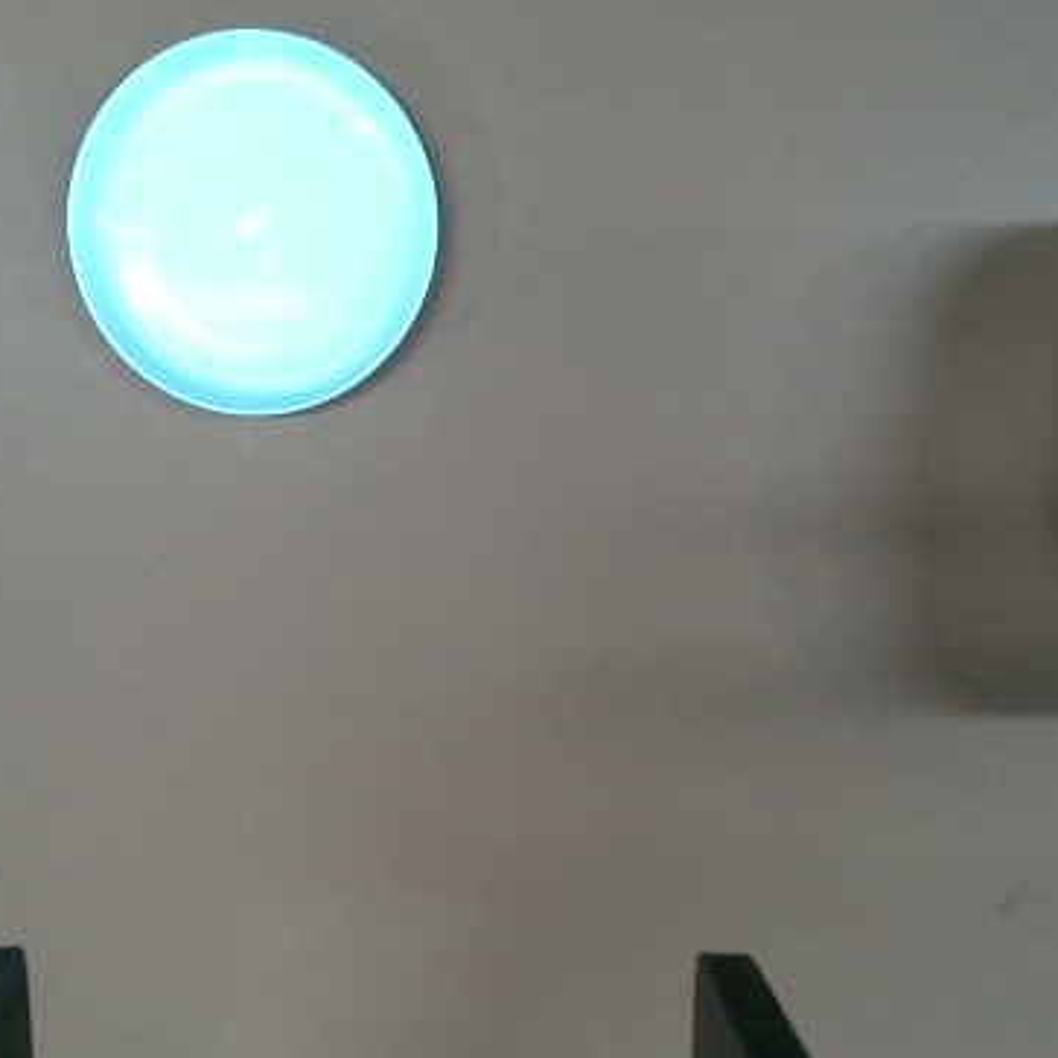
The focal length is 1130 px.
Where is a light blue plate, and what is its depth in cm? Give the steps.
Pixel: (252, 199)
Edges: (118, 88), (386, 356)
Span in the image = √((386 − 118)² + (356 − 88)²) = 379 px
Physical span ≈ 18.4 cm
Distance = focal length × physical span ÷ span in the image = 1130 × 18.4 ÷ 379 = 54.9 cm
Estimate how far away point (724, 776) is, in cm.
62.1
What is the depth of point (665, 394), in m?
0.59
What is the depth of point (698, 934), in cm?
63.7
